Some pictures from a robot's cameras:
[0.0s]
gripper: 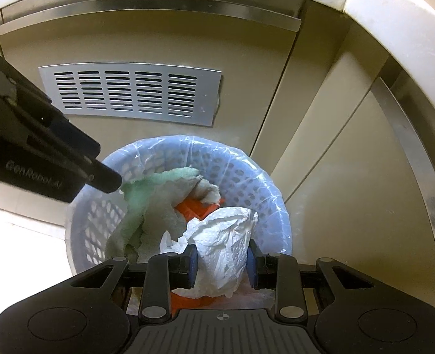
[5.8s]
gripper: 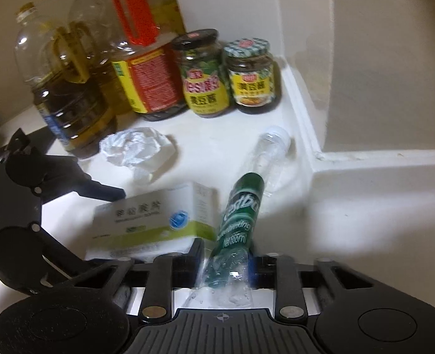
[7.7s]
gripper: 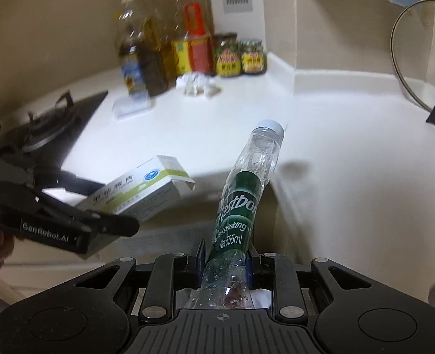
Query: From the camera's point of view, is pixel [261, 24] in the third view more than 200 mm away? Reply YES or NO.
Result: YES
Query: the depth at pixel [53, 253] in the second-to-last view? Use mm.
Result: 135 mm from the camera.
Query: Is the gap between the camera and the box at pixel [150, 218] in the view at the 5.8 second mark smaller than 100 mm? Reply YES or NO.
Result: NO
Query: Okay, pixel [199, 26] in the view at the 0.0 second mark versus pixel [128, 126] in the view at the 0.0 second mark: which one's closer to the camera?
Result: Looks like pixel [199, 26] in the view at the 0.0 second mark.
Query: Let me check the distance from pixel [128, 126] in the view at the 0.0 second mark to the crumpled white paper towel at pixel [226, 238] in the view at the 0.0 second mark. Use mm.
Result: Straight line: 229 mm.
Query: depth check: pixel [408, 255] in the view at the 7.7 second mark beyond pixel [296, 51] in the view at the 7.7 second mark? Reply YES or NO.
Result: NO
